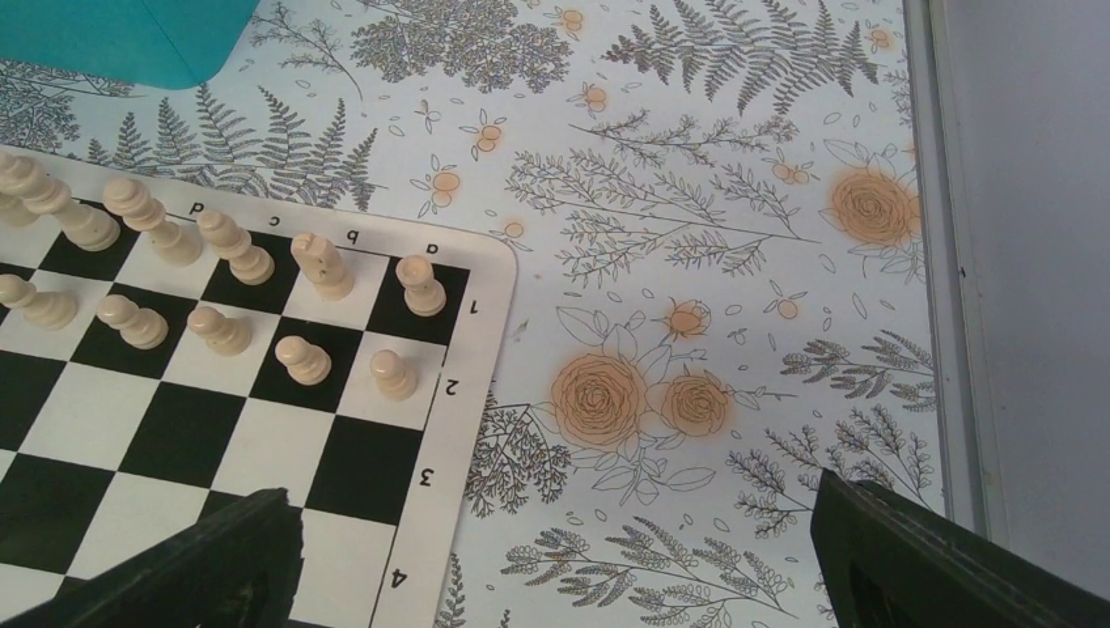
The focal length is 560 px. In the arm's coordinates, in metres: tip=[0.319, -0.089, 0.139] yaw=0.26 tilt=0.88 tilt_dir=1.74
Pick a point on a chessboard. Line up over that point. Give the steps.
Chessboard: pixel (148, 432)
Going straight down, the gripper lands at: (539, 551)
Offset right in the image ≈ -0.156 m
Offset up in the image ≈ 0.041 m
Image right, in the arm's axes = (cos(yaw), sin(yaw)) = (cos(0.26), sin(0.26)) = (0.966, 0.257)
Image up, in the arm's axes = (-sin(yaw), cos(yaw)) = (-0.257, 0.966)
Move = offset right * image right + offset up * image up = -0.156 * (0.966, 0.257) + 0.041 * (-0.257, 0.966) = (-0.161, 0.000) m
Goal = tip + move = (0.319, -0.089) + (-0.161, 0.000) = (0.158, -0.089) m
Length of the move = sqrt((-0.161)^2 + 0.000^2) = 0.161 m
Lined up already (within 0.02 m)? 0.161 >= 0.02, so no
